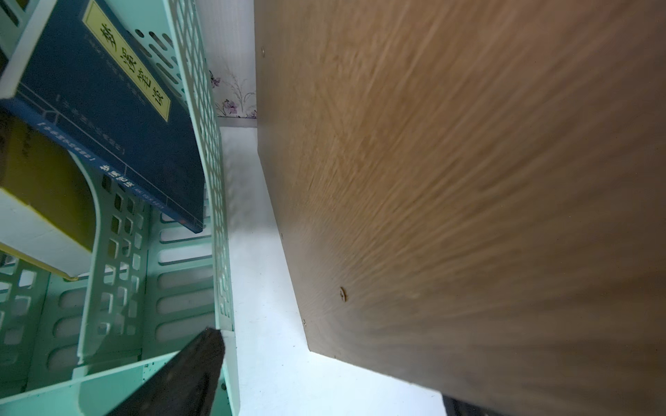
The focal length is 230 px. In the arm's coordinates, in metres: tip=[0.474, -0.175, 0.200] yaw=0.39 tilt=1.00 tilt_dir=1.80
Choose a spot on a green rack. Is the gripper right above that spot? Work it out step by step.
Green rack: at (91, 332)
Spot straight below the gripper: (286, 341)
Error right in the image ≈ -0.141 m
Error up in the image ≈ 0.003 m
Image right, in the arm's axes = (cos(yaw), sin(yaw)) = (cos(0.39), sin(0.39)) = (0.925, 0.380)
Image up, in the arm's axes = (-sin(yaw), cos(yaw)) = (-0.380, 0.925)
Move = error right × image right + error up × image up = -0.141 × (0.925, 0.380) + 0.003 × (-0.380, 0.925) = (-0.132, -0.051) m
Target = tip + move = (0.474, -0.175) + (-0.132, -0.051) = (0.342, -0.226) m
Length of the move = √((-0.132)² + (-0.051)²) = 0.142 m
Lined up (within 0.02 m)? 0.142 ≥ 0.02, so no
